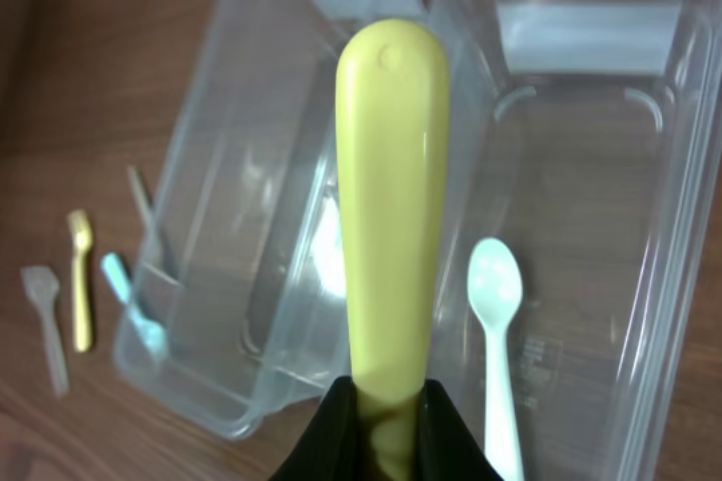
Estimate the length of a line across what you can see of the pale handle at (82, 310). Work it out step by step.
Physical span ≈ 10.7 cm
Edge pixels: (81, 254), (83, 351)
Span in pixels = √((83 − 81)² + (351 − 254)²) = 97 px
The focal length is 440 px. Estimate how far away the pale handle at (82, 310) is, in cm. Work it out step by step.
Depth = focal length × physical span / span in pixels = 440 × 10.7 / 97 = 48.5 cm
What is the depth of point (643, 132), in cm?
25.6
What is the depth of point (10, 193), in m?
0.59
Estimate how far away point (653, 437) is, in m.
0.23
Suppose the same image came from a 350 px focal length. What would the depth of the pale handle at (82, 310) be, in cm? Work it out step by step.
Depth = focal length × physical span / span in pixels = 350 × 10.7 / 97 = 38.6 cm
